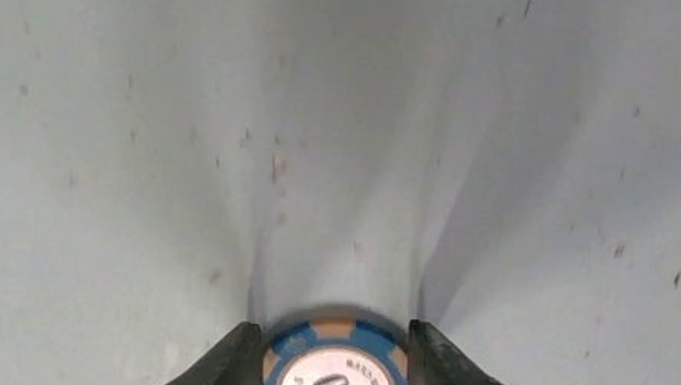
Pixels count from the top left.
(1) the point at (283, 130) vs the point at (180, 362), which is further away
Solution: The point at (180, 362).
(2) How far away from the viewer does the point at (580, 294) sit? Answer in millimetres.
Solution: 144 mm.
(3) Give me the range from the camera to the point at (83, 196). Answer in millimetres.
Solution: 137 mm.
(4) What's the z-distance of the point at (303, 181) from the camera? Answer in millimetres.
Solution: 136 mm.
